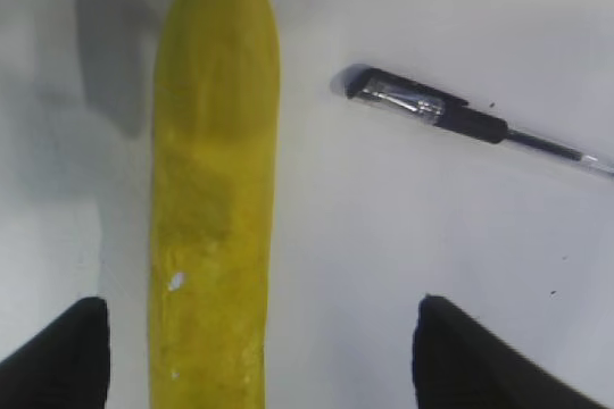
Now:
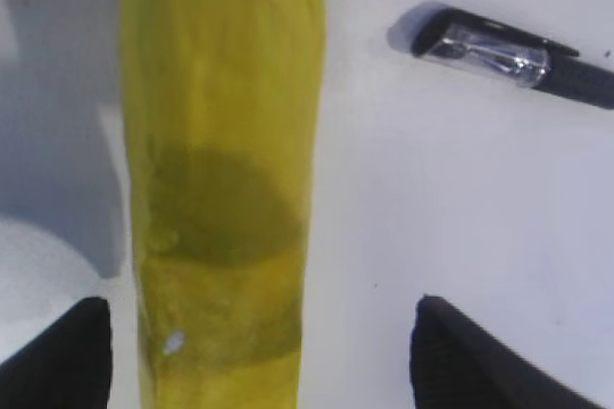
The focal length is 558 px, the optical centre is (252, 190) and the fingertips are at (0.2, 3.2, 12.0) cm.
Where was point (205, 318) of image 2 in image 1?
[199, 263]
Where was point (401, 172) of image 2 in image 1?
[342, 185]
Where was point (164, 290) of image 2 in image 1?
[170, 241]
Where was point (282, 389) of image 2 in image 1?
[253, 324]
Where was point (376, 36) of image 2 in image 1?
[320, 86]
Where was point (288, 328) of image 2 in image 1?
[257, 279]
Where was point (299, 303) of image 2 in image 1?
[266, 262]
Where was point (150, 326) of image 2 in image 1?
[160, 265]
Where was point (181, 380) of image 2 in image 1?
[180, 311]
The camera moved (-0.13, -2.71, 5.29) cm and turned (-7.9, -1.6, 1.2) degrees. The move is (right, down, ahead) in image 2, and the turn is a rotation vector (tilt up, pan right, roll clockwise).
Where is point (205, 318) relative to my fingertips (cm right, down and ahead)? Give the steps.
Match in image 1: (199, 263)
Lens distortion: small
Corrected for the turn = (199, 263) rotated by (7.9, 1.6, -1.2) degrees = (216, 186)
Disparity in y = 186 - 318 = -132 px
Pixels from centre = 186 - 190 = -4 px
Depth = (focal length * move down - pixels from centre * move ahead) / disparity = (558 * (-2.71) - (-4) * 5.29) / (-132) = (-1512.18 - (-21.16)) / (-132) = -1491.02 / (-132) = 11.3 cm
Right of the camera = (x - centre x) * depth / focal length = (205 - 252) * 11.3 / 558 = -1.0 cm
Down from the camera = (y - centre y) * depth / focal length = (318 - 190) * 11.3 / 558 = 2.6 cm
Offset = (right, down, depth) - fingertips = (-1.0, 2.6, 11.3) - (0.2, 3.2, 12.0) = (-1.2, -0.6, -0.7) cm
Would closing now pinch that exact spot? yes
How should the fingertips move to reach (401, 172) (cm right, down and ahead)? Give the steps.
Match in image 1: (342, 185)
Lens distortion: small
Corrected for the turn = (342, 185) rotated by (7.9, 1.6, -1.2) degrees = (358, 105)
Disparity in y = 105 - 172 = -67 px
Pixels from centre = 105 - 190 = -85 px
Depth = (focal length * move down - pixels from centre * move ahead) / disparity = (558 * (-2.71) - (-85) * 5.29) / (-67) = (-1512.18 - (-449.65)) / (-67) = -1062.53 / (-67) = 15.9 cm
Right of the camera = (x - centre x) * depth / focal length = (401 - 252) * 15.9 / 558 = 4.2 cm
Down from the camera = (y - centre y) * depth / focal length = (172 - 190) * 15.9 / 558 = -0.5 cm
Offset = (right, down, depth) - fingertips = (4.2, -0.5, 15.9) - (0.2, 3.2, 12.0) = (4.0, -3.7, 3.9) cm
Would closing now pinch that exact spot? no
